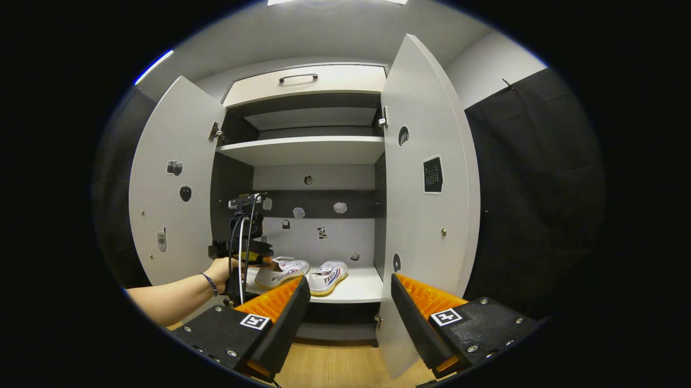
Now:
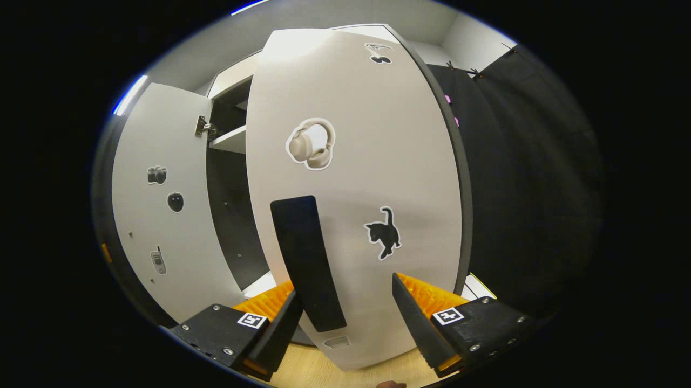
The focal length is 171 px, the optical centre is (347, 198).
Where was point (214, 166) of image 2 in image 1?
[217, 169]
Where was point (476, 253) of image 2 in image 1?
hidden
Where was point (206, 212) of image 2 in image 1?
[206, 205]
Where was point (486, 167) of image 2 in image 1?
hidden
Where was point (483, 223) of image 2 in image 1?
hidden
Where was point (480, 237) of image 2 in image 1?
hidden
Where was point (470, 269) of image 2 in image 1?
hidden
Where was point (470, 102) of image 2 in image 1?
hidden
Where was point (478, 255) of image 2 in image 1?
hidden
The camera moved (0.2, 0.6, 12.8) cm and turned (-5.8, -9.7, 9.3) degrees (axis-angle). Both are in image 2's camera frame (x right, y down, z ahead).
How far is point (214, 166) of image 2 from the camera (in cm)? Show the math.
In image 1: (217, 169)
Lens distortion: too large to triangulate
Depth by eye: about 32.8 cm
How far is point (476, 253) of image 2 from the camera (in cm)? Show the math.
In image 1: hidden, so can't triangulate
Depth by eye: about 56.4 cm
